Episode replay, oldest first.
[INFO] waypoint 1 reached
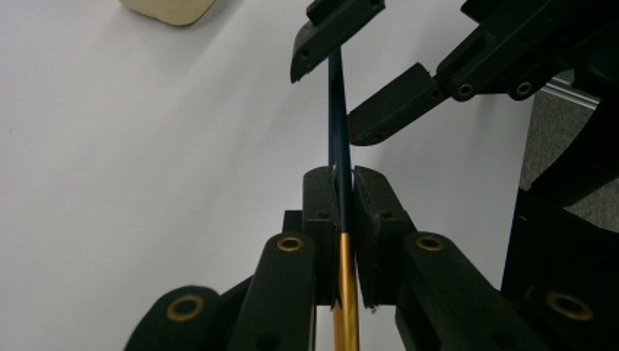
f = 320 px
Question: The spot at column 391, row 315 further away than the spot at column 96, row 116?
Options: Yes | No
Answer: No

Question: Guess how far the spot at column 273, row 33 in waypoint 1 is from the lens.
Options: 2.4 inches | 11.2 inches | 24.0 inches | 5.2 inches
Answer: 11.2 inches

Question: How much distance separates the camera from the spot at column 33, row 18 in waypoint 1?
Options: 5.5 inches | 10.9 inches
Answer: 10.9 inches

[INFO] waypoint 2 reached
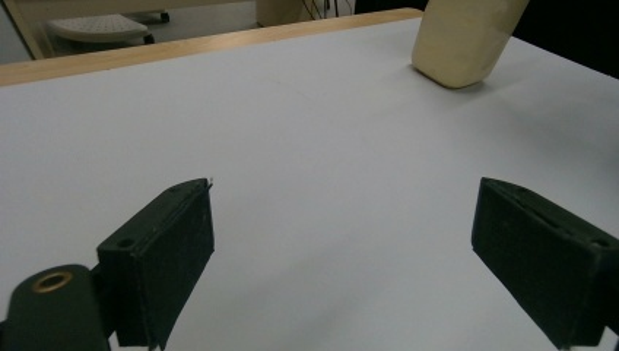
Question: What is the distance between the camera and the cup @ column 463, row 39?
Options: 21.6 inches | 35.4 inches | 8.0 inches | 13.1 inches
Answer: 13.1 inches

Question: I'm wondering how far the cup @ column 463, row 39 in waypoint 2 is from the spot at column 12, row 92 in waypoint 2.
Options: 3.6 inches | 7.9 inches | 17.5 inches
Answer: 17.5 inches

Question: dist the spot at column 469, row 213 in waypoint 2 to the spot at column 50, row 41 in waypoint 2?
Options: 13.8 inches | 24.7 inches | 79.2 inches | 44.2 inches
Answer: 79.2 inches

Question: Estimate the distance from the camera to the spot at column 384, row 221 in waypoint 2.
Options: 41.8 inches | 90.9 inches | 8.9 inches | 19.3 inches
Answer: 8.9 inches

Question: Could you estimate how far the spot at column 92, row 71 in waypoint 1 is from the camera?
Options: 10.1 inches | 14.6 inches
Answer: 10.1 inches

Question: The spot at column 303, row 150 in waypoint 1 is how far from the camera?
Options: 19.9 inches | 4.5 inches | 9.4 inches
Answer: 9.4 inches

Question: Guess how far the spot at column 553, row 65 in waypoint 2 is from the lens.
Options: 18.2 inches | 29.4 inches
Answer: 18.2 inches

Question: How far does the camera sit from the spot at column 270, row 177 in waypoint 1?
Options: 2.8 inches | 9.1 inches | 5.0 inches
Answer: 9.1 inches

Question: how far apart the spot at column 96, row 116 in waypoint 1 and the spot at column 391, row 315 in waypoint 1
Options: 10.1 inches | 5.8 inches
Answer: 10.1 inches

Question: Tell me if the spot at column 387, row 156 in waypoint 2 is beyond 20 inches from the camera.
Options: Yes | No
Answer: No

